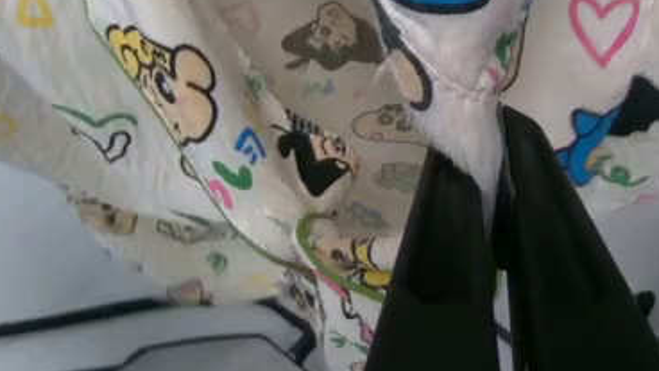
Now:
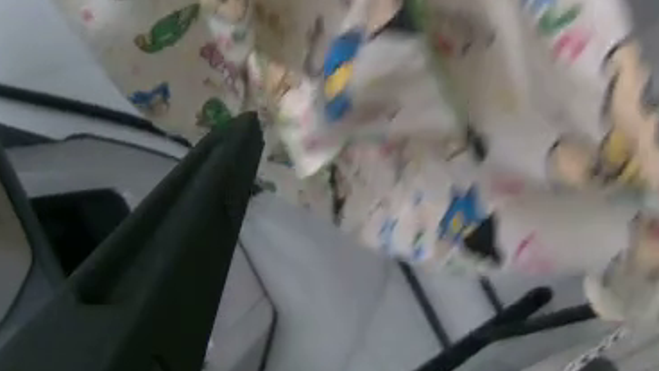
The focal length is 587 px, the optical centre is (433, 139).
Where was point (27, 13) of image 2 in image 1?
[47, 234]
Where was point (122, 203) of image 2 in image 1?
out of view
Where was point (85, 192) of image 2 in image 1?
out of view
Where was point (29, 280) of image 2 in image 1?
out of view
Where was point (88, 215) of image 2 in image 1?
out of view
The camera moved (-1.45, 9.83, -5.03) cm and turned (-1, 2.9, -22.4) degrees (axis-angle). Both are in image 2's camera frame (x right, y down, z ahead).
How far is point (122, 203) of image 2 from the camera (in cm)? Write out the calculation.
In image 1: out of view, so can't triangulate
Depth ≈ 76.1 cm
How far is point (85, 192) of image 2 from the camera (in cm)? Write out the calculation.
In image 1: out of view, so can't triangulate
Depth ≈ 74.8 cm
